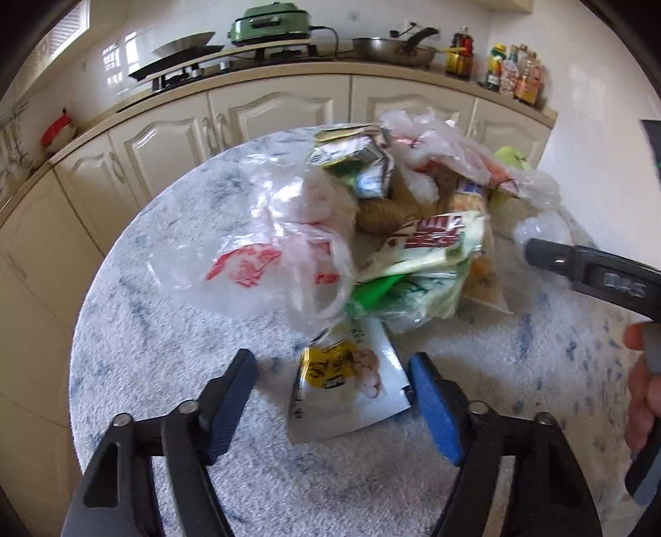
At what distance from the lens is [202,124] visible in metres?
0.57

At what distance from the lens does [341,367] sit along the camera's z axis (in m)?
0.12

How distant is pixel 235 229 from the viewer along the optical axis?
188mm

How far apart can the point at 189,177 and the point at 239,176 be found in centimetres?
7.2

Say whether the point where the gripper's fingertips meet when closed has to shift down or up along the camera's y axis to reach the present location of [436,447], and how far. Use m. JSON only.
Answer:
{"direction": "down", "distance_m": 0.043}

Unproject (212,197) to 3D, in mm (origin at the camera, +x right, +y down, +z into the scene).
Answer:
(-115, -88, 218)

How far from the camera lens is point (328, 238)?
11.0 cm

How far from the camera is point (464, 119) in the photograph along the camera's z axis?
0.61 meters

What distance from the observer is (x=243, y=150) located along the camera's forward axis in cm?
28.1

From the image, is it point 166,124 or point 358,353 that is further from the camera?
point 166,124

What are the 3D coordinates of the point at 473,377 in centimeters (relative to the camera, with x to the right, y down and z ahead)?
(7.9, 5.0, 12.1)

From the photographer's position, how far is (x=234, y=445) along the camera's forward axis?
10.0 centimetres

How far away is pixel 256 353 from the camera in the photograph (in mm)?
129

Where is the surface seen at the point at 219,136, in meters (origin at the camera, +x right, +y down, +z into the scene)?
(-0.339, -0.457, 0.622)

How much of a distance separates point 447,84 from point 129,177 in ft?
3.62

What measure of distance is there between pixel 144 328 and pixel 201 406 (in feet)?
0.33

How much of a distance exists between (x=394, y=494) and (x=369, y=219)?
0.16m

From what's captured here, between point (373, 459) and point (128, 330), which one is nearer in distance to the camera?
point (373, 459)

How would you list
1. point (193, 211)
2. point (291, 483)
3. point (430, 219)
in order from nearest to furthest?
point (291, 483) < point (430, 219) < point (193, 211)

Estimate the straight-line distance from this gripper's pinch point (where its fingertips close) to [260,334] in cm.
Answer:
4.0

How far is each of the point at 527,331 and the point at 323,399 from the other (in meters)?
0.14

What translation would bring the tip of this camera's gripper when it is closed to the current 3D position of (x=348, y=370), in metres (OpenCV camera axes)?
(0.008, 0.004, -0.013)

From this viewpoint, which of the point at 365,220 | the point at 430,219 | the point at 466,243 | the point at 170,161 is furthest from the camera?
the point at 170,161

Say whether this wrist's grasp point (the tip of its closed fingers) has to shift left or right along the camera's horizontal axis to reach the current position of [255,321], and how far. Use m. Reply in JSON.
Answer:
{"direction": "left", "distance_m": 0.043}

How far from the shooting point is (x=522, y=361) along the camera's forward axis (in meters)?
0.12

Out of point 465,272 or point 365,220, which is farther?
point 365,220

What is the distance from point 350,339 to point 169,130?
844mm
